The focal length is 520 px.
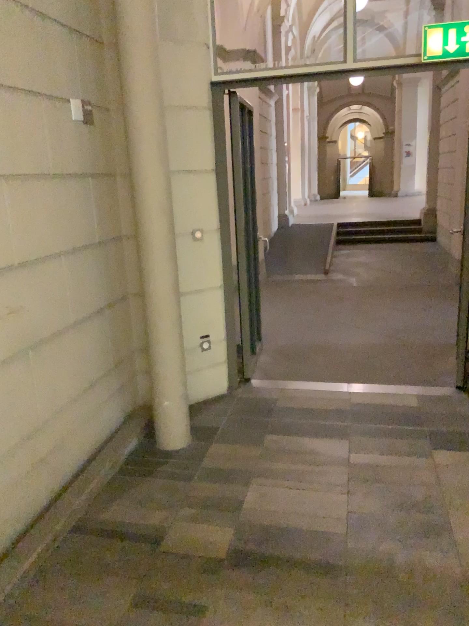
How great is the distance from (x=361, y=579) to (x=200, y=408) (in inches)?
71.2

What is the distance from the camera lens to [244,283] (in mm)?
3971

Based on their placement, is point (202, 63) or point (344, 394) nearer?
point (202, 63)

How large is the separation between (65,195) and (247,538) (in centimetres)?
193

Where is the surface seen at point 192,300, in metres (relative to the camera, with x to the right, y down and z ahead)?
(-0.27, -0.04, 3.54)

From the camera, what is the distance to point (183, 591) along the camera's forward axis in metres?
2.04

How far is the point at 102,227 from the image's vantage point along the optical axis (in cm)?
320

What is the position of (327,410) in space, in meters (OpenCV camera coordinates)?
(0.63, 0.70, 3.51)

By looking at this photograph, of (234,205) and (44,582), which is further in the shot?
(234,205)

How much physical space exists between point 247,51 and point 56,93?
1368mm

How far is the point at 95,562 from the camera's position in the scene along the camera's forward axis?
2213 mm

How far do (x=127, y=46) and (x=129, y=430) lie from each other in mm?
2251

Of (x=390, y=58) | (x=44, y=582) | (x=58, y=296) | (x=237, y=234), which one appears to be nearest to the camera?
(x=44, y=582)

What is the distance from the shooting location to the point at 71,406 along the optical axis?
2.86 meters

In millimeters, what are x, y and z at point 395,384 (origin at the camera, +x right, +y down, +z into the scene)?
(1205, 577, 3879)

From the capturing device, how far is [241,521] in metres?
2.44

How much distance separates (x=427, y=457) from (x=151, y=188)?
2.10 metres

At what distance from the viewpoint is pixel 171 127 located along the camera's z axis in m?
3.30

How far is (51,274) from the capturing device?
2641mm

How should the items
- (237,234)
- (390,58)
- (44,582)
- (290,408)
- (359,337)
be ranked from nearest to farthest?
1. (44,582)
2. (390,58)
3. (290,408)
4. (237,234)
5. (359,337)

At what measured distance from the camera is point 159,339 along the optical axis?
3000 mm

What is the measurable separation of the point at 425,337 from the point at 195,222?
2533 mm

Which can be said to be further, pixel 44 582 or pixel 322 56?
pixel 322 56
